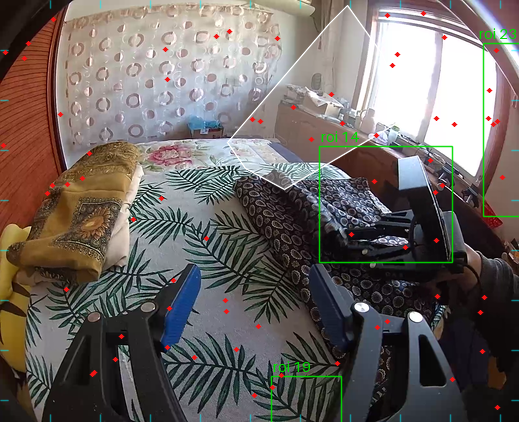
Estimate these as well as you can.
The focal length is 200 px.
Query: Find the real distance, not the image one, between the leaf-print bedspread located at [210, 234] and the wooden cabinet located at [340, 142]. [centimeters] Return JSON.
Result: {"estimate_cm": 158.1}
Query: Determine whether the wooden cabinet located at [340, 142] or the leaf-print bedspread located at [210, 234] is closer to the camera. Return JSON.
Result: {"estimate": "leaf-print bedspread"}
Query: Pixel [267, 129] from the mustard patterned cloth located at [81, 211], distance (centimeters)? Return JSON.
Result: {"estimate_cm": 225.5}
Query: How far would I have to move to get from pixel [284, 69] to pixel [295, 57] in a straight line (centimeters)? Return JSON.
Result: {"estimate_cm": 22.7}
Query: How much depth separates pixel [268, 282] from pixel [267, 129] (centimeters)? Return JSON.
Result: {"estimate_cm": 194.5}
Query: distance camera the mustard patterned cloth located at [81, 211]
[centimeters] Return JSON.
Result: {"estimate_cm": 18.9}
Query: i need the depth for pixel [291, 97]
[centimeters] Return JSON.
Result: {"estimate_cm": 187.1}
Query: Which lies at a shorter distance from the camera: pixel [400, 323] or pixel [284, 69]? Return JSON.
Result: {"estimate": "pixel [400, 323]"}
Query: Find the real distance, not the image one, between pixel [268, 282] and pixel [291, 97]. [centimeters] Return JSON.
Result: {"estimate_cm": 219.0}
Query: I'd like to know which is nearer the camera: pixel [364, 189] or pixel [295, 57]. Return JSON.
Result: {"estimate": "pixel [364, 189]"}
